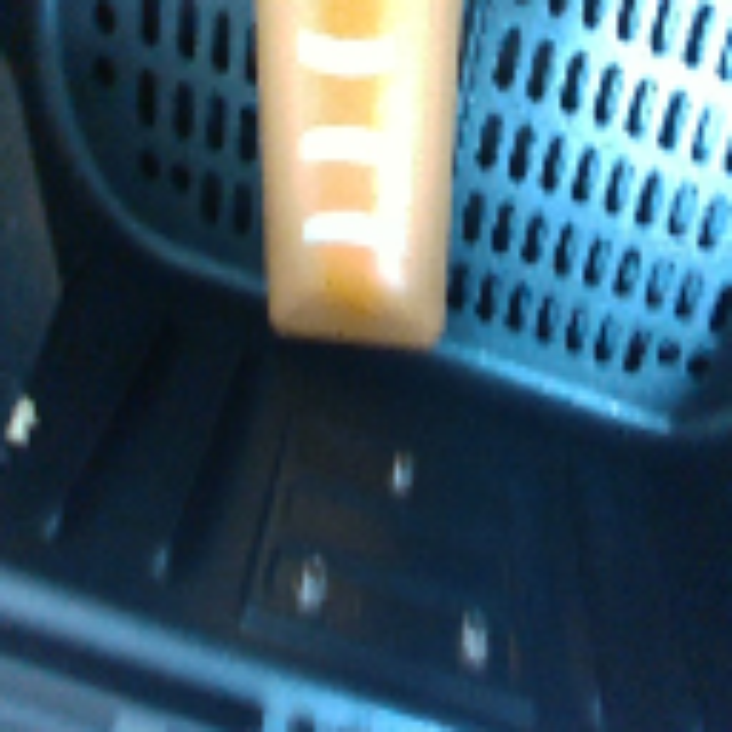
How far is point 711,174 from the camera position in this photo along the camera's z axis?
21.8 cm

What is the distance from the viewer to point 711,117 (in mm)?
214

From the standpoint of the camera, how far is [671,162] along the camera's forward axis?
0.22m
